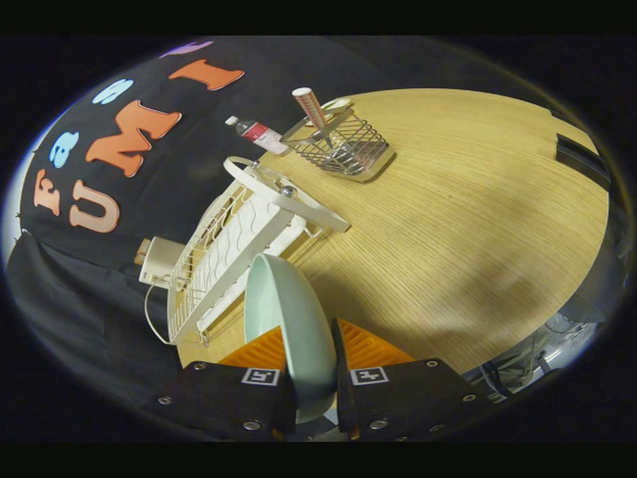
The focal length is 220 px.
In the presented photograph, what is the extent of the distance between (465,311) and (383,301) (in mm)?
70

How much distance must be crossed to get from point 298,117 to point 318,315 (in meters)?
0.736

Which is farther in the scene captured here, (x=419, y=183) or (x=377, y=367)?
(x=419, y=183)

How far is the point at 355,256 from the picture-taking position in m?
0.214

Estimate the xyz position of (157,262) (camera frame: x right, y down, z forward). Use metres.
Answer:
(-0.459, 0.072, 0.496)

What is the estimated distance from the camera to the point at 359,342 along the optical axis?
103 millimetres

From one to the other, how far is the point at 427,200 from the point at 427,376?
6.86 inches

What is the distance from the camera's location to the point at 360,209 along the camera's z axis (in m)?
0.241

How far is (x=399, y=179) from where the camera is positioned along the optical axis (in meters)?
0.223

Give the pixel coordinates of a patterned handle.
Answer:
(310,106)

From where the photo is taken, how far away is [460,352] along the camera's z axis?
0.110 m

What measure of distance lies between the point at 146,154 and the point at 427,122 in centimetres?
77.3

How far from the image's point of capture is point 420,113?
0.257 m

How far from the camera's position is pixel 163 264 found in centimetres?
51.0

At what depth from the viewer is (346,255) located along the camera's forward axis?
222 millimetres

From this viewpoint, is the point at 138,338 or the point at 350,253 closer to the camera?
the point at 350,253

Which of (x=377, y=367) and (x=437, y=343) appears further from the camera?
(x=437, y=343)

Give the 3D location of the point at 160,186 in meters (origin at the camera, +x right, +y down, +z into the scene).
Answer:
(-0.543, -0.216, 0.591)
